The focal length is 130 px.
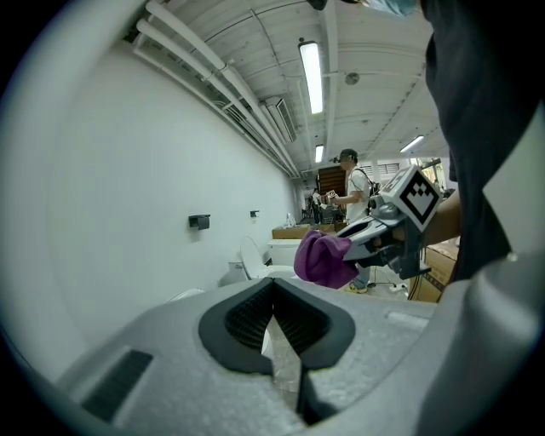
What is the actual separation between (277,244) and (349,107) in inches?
120.84

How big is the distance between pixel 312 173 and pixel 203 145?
5235 mm

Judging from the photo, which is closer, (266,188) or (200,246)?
(200,246)

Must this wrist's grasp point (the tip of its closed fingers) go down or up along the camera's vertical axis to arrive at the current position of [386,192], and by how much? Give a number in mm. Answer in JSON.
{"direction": "up", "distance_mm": 94}

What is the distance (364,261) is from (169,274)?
3.953ft

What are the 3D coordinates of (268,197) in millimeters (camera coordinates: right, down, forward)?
(-106, -427, 2984)

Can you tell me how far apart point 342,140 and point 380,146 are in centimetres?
146.9

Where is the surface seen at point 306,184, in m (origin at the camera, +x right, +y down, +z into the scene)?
(1.566, -1.520, 5.925)

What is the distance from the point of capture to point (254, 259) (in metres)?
1.375

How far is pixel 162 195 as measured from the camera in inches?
32.15

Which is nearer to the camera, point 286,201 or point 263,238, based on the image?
point 263,238

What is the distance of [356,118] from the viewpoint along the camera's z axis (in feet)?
7.173

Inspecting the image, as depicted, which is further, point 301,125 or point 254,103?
point 301,125

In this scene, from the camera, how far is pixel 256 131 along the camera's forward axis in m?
2.172

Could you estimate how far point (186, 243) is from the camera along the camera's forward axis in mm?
1000

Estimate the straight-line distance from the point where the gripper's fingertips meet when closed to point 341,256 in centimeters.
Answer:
10.4

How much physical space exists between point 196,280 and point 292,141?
10.182ft

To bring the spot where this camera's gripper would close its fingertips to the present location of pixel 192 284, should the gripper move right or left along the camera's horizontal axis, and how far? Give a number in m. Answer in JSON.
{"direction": "left", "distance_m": 0.734}

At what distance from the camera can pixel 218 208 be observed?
1436mm

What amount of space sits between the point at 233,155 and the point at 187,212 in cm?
119.1

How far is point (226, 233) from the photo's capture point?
1.512 metres

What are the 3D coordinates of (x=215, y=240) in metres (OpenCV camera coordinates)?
(-0.638, 0.268, 1.329)

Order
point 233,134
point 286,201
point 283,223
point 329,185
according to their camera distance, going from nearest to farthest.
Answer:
point 233,134 < point 283,223 < point 286,201 < point 329,185

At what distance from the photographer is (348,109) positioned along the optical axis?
1936mm

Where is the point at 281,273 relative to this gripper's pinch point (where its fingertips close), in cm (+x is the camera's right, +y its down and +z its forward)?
(8.0, 56.3, 119.4)

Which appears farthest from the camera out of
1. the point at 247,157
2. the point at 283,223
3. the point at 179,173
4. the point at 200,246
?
the point at 283,223

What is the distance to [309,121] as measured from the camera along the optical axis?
2369 mm
